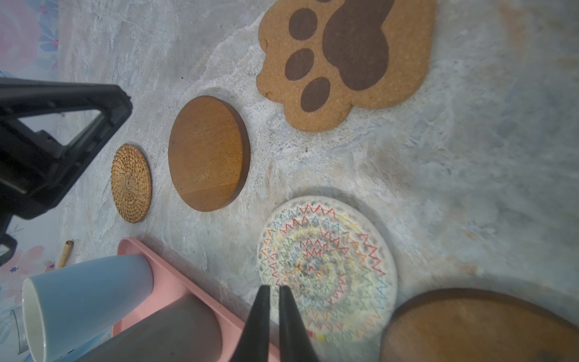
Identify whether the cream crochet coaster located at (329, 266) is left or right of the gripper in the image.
Right
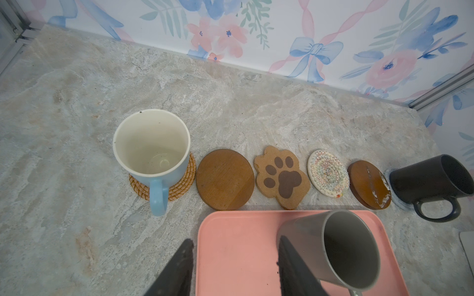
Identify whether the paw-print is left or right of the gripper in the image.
Right
